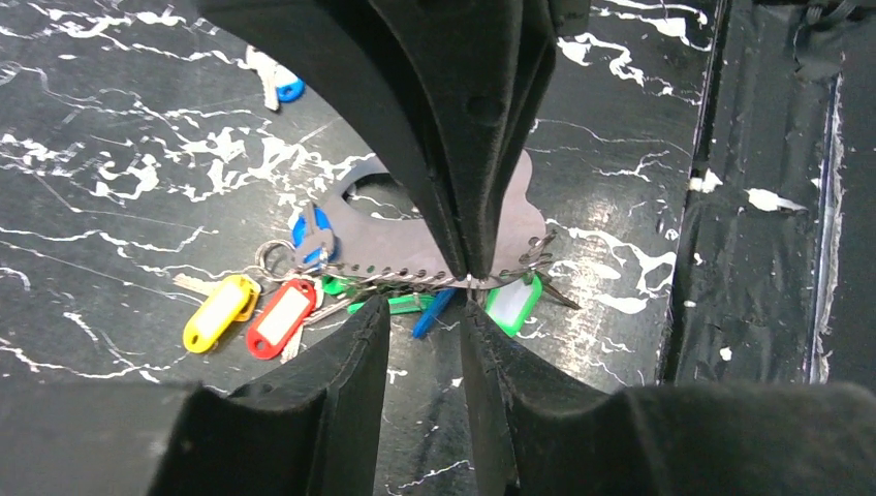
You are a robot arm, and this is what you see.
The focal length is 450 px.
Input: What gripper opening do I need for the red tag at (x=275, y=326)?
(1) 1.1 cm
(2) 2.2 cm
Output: 2
